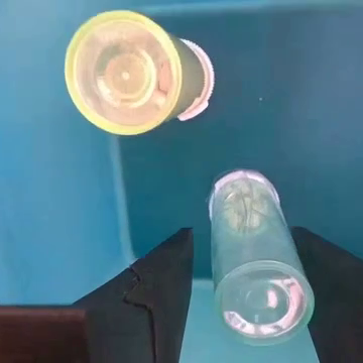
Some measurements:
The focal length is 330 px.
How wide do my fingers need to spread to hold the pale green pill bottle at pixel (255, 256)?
Approx. 2.2 centimetres.

